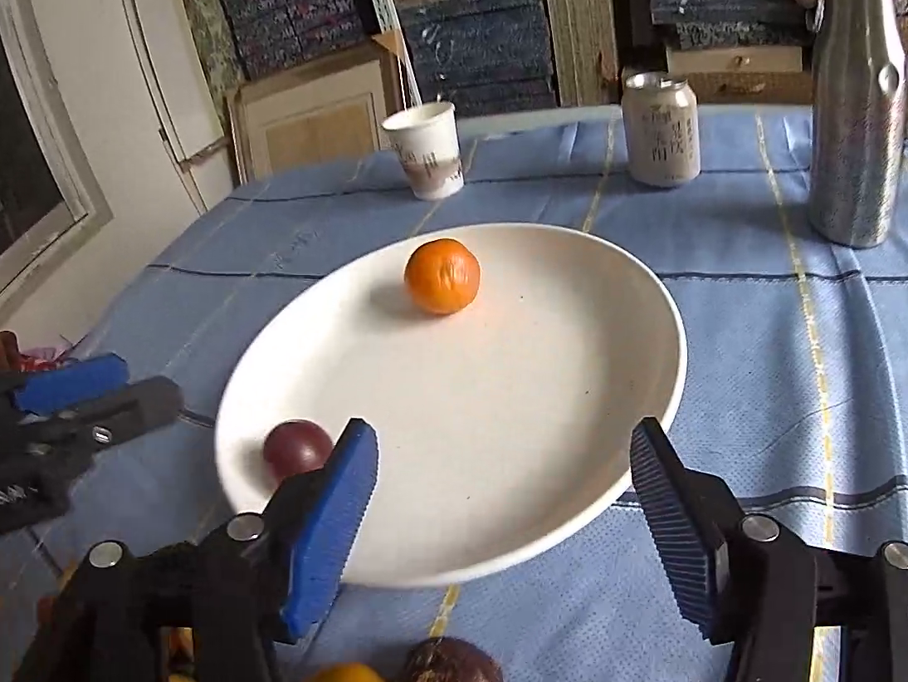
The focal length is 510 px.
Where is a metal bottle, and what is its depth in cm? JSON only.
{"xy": [860, 66], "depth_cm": 24.4}
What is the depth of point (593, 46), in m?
1.189
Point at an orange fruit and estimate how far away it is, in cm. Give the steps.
Pixel: (441, 277)
Edge pixels: (416, 249), (470, 303)
Size in pixels = √((470 - 416)² + (303 - 249)²) = 76 px
Physical size ≈ 4.8 cm
Depth = focal length · physical size / size in pixels = 510 · 4.8 / 76 = 32.2 cm
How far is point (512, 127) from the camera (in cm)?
135.4
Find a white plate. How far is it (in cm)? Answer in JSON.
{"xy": [505, 408], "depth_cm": 26.4}
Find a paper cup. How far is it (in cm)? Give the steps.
Pixel: (422, 134)
Edge pixels: (399, 159), (458, 145)
Size in pixels = √((458 - 399)² + (159 - 145)²) = 61 px
Physical size ≈ 5.9 cm
Depth = focal length · physical size / size in pixels = 510 · 5.9 / 61 = 49.3 cm
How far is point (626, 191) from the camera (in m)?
0.435
